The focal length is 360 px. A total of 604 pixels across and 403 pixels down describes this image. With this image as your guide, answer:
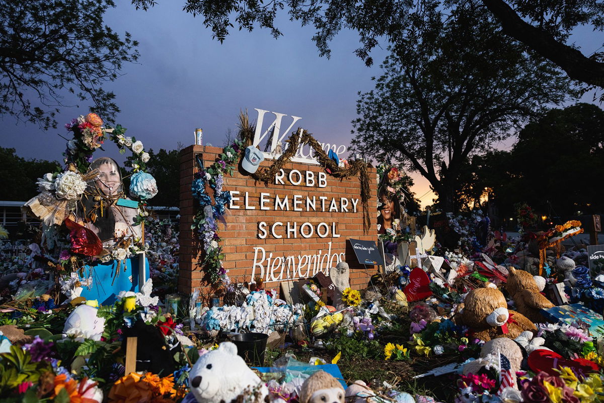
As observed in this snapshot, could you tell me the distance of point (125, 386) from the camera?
6.24 ft

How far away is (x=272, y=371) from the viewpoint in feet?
8.20

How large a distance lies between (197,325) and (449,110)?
17638 millimetres

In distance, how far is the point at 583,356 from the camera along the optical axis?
9.46 feet

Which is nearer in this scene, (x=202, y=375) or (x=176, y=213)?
(x=202, y=375)

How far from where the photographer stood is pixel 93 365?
7.03 feet

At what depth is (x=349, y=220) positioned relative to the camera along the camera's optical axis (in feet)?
20.4

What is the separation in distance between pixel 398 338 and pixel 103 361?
315 centimetres

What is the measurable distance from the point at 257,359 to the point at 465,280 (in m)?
4.37

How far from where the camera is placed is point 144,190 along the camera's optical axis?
14.1 ft

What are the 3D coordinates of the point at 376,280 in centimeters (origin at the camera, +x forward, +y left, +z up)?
(620, -130, -137)

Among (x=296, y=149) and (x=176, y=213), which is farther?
(x=176, y=213)

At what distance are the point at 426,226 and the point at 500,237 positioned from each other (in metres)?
3.08

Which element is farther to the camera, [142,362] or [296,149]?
[296,149]

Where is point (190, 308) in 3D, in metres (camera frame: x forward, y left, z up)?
(4.22, 1.32, -1.26)

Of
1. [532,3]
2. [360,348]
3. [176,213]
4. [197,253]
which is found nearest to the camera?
[360,348]

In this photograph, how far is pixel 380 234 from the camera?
7.29m

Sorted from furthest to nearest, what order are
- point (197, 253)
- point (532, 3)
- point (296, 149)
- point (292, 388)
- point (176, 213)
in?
point (176, 213)
point (532, 3)
point (296, 149)
point (197, 253)
point (292, 388)

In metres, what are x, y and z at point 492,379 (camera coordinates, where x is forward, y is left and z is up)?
(2.46, -1.31, -1.22)

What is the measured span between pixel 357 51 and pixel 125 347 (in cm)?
826

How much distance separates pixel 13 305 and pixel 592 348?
522cm

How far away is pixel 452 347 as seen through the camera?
3.54 m

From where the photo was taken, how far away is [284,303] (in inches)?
186
